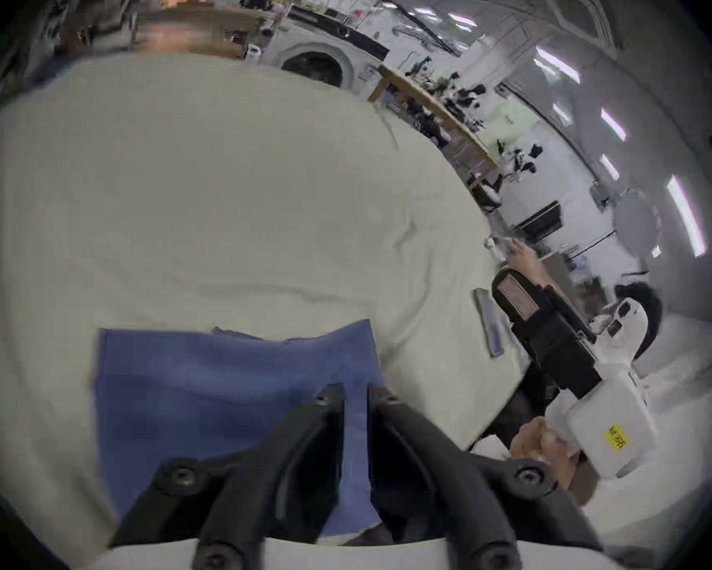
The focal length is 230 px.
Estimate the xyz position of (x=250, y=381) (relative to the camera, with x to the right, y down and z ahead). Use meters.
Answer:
(-0.082, 0.075, 0.156)

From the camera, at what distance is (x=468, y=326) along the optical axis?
15.96 inches

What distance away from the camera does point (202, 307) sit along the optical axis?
164 millimetres

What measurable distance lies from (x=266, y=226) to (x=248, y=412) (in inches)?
7.34

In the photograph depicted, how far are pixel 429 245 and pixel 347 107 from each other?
0.508 metres

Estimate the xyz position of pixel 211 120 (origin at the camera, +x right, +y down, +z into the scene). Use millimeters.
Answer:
(-226, -259, 253)

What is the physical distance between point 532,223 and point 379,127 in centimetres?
505.7

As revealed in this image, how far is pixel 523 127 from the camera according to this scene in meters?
3.091

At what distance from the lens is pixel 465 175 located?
12.663ft

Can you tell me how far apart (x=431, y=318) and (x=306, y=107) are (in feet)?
1.750

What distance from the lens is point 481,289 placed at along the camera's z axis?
0.491m

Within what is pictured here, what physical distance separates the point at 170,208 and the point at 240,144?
0.520 ft

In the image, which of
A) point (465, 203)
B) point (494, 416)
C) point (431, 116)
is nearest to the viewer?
point (494, 416)

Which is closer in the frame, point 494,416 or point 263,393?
point 263,393

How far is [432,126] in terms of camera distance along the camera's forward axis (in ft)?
10.920

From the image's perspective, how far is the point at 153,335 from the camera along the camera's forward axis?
0.418 ft

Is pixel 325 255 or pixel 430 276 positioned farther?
pixel 430 276

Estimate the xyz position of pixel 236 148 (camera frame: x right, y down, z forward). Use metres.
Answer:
(-0.168, -0.193, 0.259)

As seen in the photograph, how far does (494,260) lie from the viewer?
687 mm

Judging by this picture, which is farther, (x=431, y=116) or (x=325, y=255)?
(x=431, y=116)

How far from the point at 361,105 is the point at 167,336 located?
86.6 cm

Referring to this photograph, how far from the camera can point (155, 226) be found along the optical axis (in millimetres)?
159

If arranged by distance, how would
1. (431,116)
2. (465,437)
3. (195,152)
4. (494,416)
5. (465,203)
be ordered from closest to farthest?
1. (195,152)
2. (465,437)
3. (494,416)
4. (465,203)
5. (431,116)
